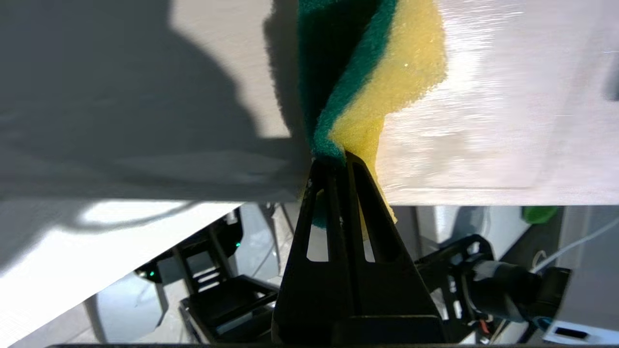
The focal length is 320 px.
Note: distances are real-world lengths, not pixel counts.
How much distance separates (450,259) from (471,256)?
1.78 inches

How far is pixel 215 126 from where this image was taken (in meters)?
0.259

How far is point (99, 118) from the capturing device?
0.230m

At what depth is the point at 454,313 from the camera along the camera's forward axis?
0.499 metres

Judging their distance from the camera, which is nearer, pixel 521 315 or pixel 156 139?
pixel 156 139

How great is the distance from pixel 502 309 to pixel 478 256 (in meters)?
0.113

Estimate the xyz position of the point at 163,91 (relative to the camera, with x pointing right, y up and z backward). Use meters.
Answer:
(-0.113, 0.068, -0.243)

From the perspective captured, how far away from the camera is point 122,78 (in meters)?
0.232

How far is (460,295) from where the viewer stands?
1.647 ft

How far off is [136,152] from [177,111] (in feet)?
0.148

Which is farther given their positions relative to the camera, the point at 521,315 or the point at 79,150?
the point at 521,315

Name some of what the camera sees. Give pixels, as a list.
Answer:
- sponge (372, 82)

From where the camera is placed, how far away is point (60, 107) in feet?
0.718

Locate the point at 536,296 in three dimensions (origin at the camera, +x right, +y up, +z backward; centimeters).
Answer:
(29.9, -15.5, -41.1)

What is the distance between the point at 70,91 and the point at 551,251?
3.635 ft

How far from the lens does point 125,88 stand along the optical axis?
0.234 m

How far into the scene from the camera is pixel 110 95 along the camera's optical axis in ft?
0.758
